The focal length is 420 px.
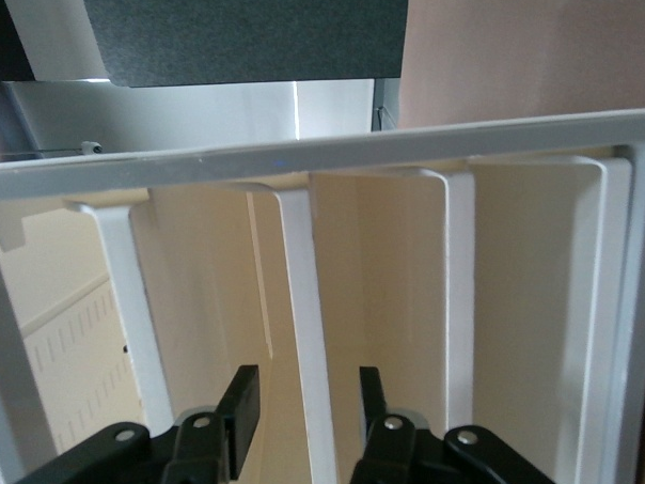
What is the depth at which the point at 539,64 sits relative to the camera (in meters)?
0.261

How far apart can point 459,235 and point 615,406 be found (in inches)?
4.58

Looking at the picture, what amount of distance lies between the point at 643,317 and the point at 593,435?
0.216 ft

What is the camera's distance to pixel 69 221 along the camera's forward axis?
0.222m

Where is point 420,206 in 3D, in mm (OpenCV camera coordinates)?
(50, -18, 211)

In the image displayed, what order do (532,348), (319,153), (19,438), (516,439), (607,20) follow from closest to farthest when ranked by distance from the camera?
1. (319,153)
2. (19,438)
3. (607,20)
4. (532,348)
5. (516,439)

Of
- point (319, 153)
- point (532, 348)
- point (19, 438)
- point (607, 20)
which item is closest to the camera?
point (319, 153)

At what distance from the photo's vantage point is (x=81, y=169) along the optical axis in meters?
0.152

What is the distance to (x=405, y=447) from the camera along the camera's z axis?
10.5 centimetres

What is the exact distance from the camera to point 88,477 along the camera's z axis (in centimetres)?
9.4

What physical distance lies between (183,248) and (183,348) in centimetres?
5.0

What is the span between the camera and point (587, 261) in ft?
0.617

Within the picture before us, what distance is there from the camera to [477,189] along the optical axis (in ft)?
0.554

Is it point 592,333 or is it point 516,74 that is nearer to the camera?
point 592,333

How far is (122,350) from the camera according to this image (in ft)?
0.887

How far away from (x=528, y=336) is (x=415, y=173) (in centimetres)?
15.1

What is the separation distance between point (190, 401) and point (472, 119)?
0.317 meters

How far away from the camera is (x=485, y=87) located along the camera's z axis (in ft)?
1.106

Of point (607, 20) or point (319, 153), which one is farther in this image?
point (607, 20)

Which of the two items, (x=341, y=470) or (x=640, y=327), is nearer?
(x=640, y=327)

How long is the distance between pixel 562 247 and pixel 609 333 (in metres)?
0.046

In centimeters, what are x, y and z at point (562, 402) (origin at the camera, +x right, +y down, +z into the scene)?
(13.1, 8.8, 22.0)

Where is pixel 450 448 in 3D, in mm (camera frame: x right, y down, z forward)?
(33, 54, 106)
